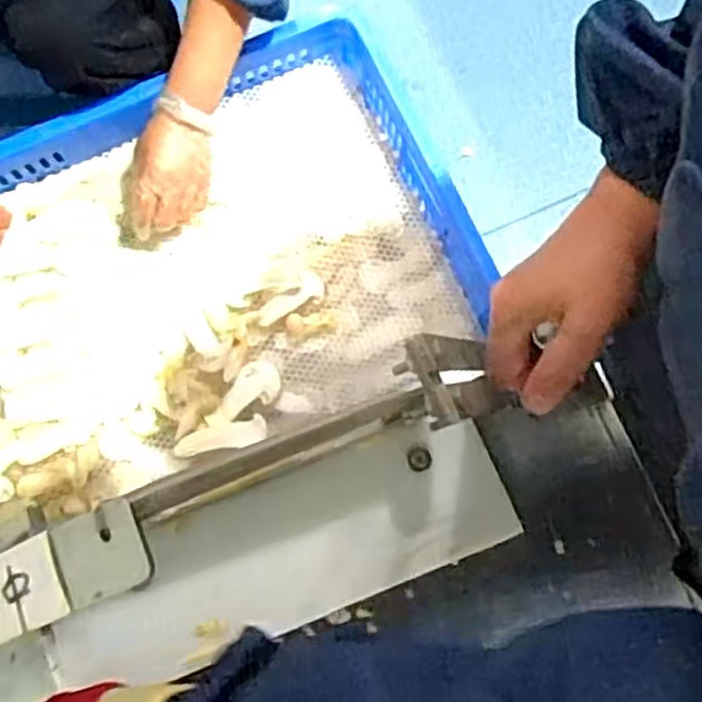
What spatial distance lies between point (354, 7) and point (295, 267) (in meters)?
0.843

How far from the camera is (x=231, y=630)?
1.720ft

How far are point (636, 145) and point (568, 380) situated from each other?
0.426 feet

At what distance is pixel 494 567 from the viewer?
1.844 ft

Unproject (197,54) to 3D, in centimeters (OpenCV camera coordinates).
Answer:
(-14.7, -28.4, 74.9)

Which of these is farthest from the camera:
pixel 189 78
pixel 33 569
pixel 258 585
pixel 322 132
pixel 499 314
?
pixel 322 132

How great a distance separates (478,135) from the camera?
1.431m

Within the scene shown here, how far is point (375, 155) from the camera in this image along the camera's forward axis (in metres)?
0.854

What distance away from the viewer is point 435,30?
4.804 feet

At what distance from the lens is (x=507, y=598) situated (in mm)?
554

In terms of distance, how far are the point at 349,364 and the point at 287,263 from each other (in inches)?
4.86

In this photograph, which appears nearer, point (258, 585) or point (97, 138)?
point (258, 585)

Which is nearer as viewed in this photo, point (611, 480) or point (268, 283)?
point (611, 480)

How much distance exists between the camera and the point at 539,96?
1445mm

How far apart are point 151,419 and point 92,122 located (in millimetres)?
308

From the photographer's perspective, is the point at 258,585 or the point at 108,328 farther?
the point at 108,328

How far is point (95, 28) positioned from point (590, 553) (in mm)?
623

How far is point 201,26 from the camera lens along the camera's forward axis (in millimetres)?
741

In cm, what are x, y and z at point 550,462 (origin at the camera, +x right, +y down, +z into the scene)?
(13.9, 7.8, 58.2)

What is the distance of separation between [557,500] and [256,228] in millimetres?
428

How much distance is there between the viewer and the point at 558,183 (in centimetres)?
141.7

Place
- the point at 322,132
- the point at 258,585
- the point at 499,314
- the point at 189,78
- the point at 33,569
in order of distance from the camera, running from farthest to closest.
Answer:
the point at 322,132, the point at 189,78, the point at 258,585, the point at 499,314, the point at 33,569

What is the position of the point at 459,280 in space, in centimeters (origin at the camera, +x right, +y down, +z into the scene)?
(11.0, -7.2, 83.0)
